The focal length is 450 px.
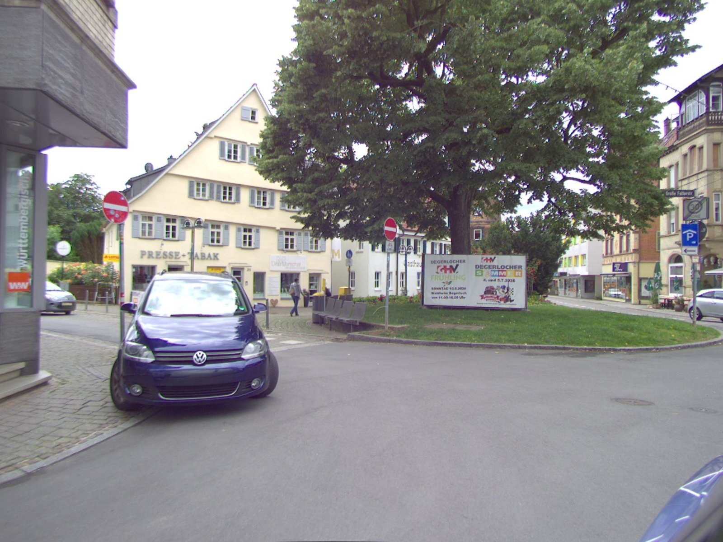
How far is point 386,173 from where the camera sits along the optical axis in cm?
1386

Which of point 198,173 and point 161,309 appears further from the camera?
point 198,173

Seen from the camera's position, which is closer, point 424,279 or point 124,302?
point 124,302

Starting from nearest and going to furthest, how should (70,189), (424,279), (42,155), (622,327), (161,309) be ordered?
1. (161,309)
2. (42,155)
3. (622,327)
4. (424,279)
5. (70,189)

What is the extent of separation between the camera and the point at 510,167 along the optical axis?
36.8 feet

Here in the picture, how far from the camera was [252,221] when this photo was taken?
2743 cm

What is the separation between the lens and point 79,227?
38595mm

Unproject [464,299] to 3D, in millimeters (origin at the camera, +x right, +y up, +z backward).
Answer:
(3554, -944, -15890)

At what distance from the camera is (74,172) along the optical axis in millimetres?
45631

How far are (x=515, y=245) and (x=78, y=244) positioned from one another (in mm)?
36874

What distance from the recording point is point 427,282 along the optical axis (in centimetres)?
1610

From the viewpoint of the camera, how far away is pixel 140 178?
27.3 metres

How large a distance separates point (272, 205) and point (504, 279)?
16726 mm

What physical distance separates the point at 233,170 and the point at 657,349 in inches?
901

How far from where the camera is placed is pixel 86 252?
39949mm

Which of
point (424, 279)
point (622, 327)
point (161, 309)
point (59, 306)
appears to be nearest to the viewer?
point (161, 309)

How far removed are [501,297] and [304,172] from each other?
9214mm

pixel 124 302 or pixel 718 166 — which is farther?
pixel 718 166

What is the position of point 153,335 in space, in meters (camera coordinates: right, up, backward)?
(-2.30, -0.69, -4.83)

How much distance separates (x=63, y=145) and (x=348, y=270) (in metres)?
28.4

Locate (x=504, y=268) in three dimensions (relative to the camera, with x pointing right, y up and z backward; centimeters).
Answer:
(489, 9, -1570)

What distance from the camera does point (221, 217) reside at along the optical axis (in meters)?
26.4

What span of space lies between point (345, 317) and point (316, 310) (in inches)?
88.0
